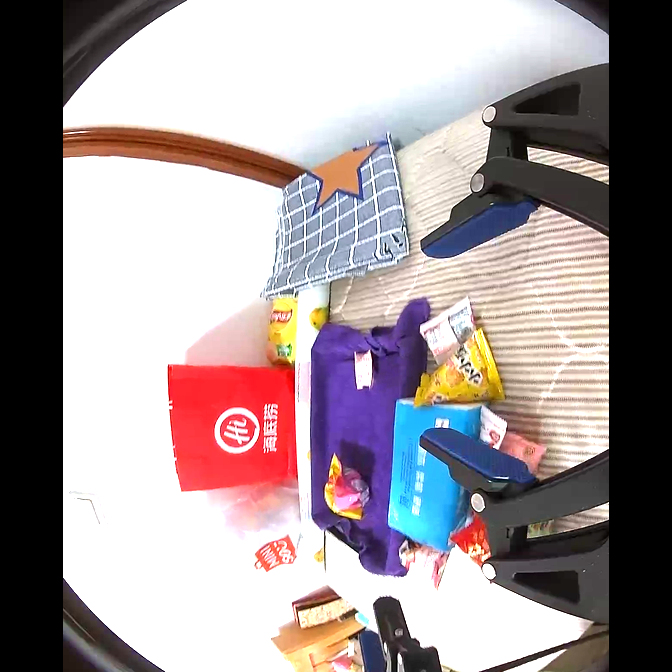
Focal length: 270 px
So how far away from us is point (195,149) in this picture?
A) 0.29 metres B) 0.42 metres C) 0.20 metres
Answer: B
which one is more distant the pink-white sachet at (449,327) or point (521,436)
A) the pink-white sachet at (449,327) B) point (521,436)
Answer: A
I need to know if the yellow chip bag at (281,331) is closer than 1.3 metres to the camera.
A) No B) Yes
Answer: B
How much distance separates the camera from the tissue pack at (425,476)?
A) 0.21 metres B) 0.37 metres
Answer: A
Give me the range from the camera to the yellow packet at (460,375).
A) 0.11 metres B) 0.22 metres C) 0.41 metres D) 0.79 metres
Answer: B
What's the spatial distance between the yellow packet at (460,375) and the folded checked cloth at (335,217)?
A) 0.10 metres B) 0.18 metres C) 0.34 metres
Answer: C
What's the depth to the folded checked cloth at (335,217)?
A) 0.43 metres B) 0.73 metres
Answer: A
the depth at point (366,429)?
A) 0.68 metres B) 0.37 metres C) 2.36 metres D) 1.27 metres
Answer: B
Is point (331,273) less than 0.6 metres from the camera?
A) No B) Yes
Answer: B
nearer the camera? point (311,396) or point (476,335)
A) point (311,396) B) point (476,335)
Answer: B
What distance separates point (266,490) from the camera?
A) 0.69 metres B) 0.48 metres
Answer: B
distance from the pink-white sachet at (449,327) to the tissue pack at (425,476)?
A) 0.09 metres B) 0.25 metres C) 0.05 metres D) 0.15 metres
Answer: D
